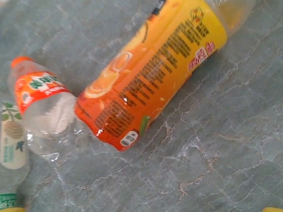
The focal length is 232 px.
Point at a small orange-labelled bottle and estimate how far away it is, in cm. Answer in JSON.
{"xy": [39, 98], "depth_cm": 21.9}
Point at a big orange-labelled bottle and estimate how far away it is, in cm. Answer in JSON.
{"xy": [151, 68], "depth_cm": 16.7}
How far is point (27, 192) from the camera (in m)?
0.28
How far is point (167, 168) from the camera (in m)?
0.20
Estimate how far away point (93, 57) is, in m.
0.27
